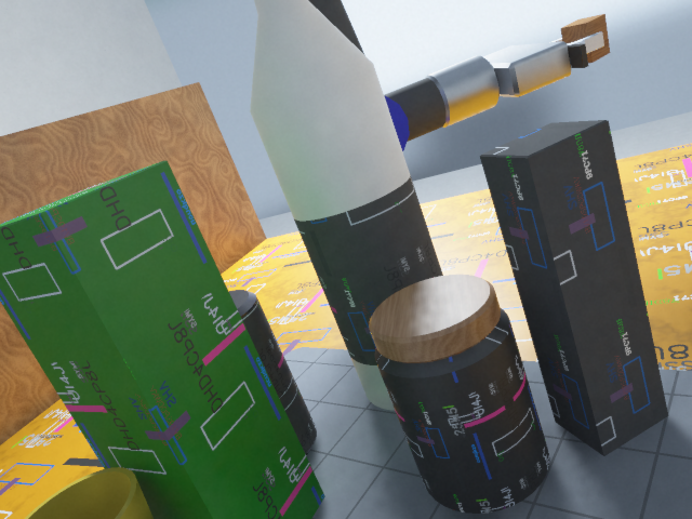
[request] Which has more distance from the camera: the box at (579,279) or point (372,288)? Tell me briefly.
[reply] Looks like point (372,288).
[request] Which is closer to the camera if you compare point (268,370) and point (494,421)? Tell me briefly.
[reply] Point (494,421), I think.
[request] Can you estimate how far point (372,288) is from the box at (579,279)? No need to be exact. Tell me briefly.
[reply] Approximately 5 inches.
